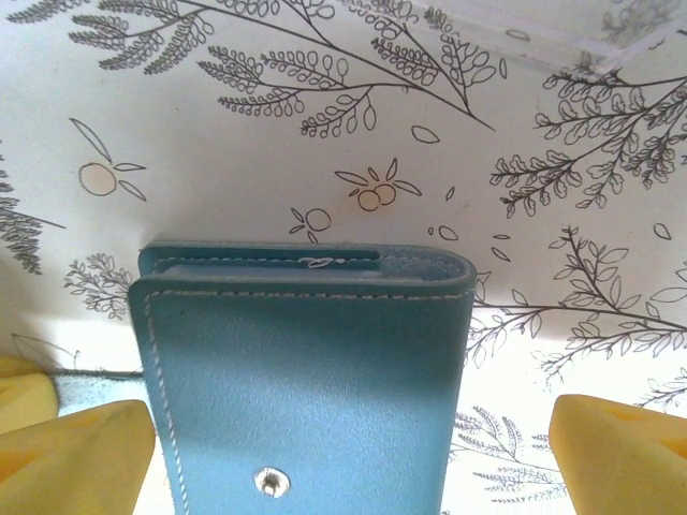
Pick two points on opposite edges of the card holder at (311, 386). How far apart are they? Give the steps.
Real span ≈ 6.8 cm
Edges: (144, 377), (460, 383)
Span in the image = sqrt((460 - 144)^2 + (383 - 377)^2) = 316 px
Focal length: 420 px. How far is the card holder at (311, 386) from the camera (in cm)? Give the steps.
Distance = focal length * real span / span in the image = 420 * 6.8 / 316 = 9.0 cm
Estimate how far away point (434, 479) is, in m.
0.100
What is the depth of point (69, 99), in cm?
9.0
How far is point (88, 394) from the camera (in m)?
0.121
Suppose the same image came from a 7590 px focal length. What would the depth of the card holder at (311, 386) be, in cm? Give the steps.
Distance = focal length * real span / span in the image = 7590 * 6.8 / 316 = 163.3 cm
